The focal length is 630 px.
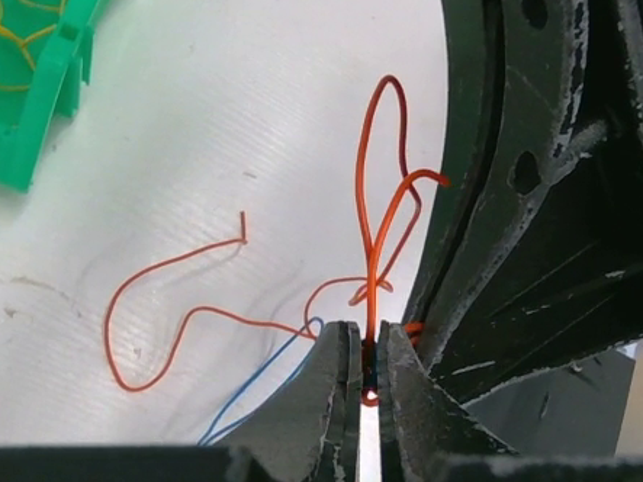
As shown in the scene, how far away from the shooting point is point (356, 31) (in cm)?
42.2

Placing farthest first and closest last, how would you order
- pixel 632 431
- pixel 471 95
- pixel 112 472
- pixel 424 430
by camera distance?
pixel 632 431 → pixel 471 95 → pixel 424 430 → pixel 112 472

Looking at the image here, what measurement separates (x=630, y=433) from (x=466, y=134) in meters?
0.372

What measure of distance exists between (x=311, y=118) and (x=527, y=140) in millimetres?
273

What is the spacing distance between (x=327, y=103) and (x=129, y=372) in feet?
0.647

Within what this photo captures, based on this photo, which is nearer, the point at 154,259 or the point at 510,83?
the point at 510,83

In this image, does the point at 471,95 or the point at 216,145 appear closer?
the point at 471,95

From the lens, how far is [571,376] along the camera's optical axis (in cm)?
41.9

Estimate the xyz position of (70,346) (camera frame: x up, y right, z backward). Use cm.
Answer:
(-5.1, -12.0, -31.2)

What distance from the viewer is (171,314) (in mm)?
333

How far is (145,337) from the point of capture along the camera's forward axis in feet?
1.068

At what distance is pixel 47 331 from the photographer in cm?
31.0

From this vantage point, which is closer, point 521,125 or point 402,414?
point 402,414

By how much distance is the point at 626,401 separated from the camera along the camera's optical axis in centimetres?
43.1

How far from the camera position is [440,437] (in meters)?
0.079

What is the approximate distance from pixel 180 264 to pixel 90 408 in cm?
8.3

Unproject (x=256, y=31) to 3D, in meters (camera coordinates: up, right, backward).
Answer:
(0.128, -0.039, -0.394)

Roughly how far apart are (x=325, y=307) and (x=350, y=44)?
176 millimetres

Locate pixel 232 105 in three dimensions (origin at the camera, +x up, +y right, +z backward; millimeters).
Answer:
(79, -51, -376)

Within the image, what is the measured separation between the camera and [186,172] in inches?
13.99

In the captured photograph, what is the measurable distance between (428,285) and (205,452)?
0.130 m

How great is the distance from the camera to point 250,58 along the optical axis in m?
0.387

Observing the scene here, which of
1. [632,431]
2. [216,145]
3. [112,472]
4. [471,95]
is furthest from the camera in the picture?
[632,431]
